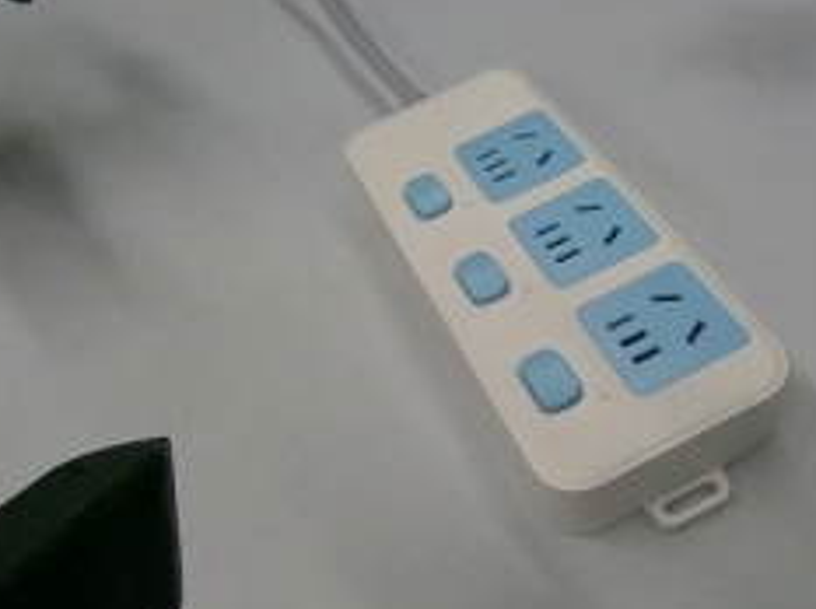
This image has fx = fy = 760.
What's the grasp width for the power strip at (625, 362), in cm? 7.0
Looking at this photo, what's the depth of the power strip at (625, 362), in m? 0.198
